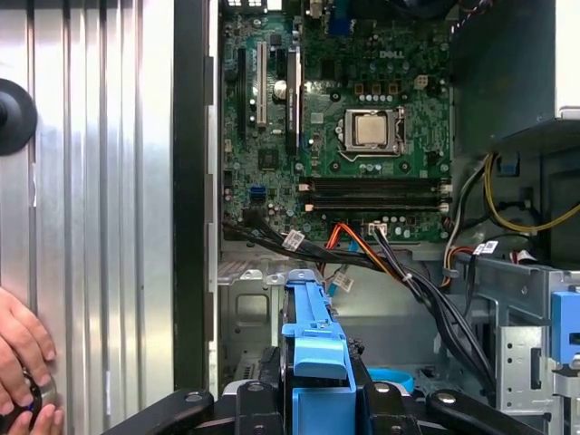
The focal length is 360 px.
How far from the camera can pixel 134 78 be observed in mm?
396

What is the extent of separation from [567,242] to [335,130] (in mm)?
260

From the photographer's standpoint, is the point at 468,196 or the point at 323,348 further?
the point at 468,196

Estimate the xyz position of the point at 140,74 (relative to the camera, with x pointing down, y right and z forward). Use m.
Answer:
(-0.163, -0.167, 0.396)

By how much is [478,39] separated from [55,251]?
19.43 inches

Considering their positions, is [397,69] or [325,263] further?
[397,69]

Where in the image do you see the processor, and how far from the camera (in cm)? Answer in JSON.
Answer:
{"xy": [370, 130], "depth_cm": 38.0}

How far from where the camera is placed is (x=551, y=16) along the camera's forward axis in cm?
25.0

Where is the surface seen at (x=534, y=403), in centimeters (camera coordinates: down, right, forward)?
(12.4, 16.7, 24.2)

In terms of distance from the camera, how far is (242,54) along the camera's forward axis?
14.88 inches

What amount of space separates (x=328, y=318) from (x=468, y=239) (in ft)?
0.978

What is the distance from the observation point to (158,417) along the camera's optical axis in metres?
0.093

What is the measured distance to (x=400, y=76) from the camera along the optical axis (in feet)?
1.258

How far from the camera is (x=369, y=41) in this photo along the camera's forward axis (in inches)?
15.09

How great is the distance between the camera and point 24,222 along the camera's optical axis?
1.292 ft

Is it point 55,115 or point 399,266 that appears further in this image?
point 55,115

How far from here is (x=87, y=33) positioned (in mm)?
395

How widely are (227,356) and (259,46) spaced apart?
1.091 feet
